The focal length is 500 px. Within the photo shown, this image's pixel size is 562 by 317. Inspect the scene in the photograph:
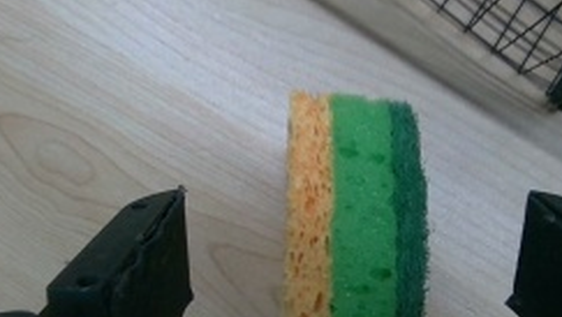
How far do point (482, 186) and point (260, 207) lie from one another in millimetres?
86

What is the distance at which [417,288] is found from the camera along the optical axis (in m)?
0.09

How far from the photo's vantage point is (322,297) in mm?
90

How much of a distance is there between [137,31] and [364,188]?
5.59 inches

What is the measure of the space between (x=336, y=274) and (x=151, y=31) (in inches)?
5.75

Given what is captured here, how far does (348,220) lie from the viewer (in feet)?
0.30

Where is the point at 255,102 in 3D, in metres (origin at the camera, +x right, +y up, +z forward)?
(-0.009, 0.021, 0.198)

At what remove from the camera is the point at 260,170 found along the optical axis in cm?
19.5

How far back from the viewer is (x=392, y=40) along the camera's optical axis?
19.8cm

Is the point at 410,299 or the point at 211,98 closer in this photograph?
the point at 410,299

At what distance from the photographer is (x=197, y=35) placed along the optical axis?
202 mm

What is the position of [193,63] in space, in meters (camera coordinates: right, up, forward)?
(-0.034, 0.037, 0.201)

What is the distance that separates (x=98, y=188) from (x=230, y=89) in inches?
2.51

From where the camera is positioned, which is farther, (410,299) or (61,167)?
(61,167)

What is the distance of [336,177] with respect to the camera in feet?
0.31

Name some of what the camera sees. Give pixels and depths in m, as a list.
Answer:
- sponge (352, 283): 0.090 m

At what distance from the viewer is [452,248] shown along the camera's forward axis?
0.19 metres
